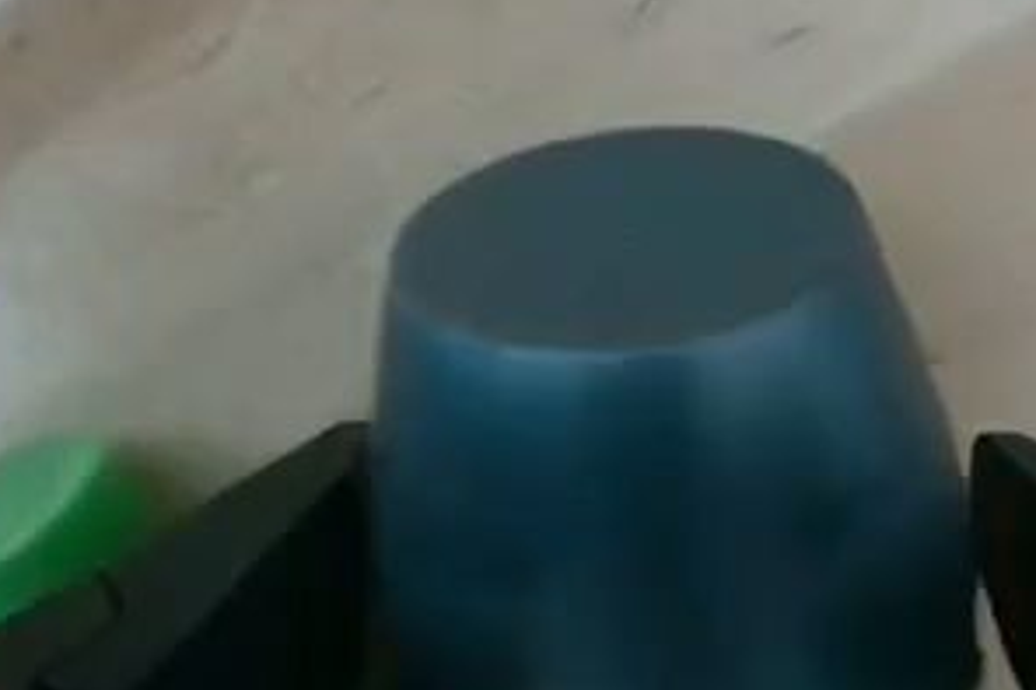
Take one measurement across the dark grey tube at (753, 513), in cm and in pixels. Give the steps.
Actual size ≈ 5.0 cm
Opposite edges: (376, 513), (964, 513)
Size in the image = 964 - 376 = 588 px
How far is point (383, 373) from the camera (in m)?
0.094
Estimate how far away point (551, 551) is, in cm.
8.3
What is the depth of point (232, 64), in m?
0.100
